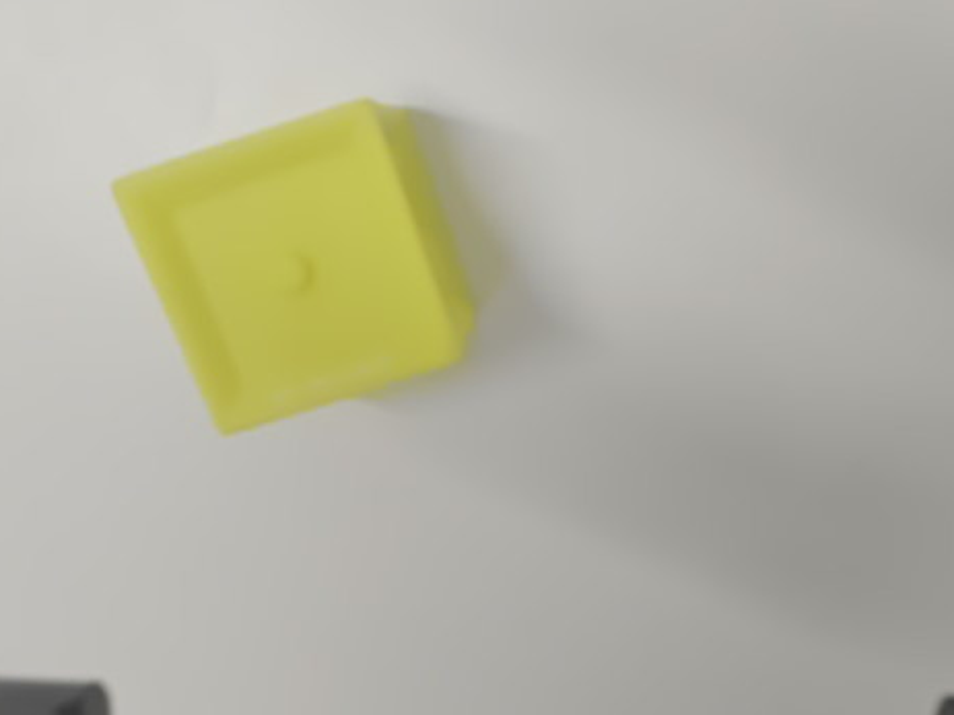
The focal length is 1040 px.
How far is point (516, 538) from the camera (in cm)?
28.2
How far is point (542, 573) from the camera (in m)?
0.28
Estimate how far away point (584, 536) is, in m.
0.28
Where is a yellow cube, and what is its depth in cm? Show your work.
Location: (293, 242)
Edges: (255, 135), (343, 397)
Size in pixels = √((343 - 255)² + (397 - 135)²) = 276 px
Real size ≈ 5.4 cm
Distance = focal length · real size / size in pixels = 1040 · 5.4 / 276 = 20.3 cm
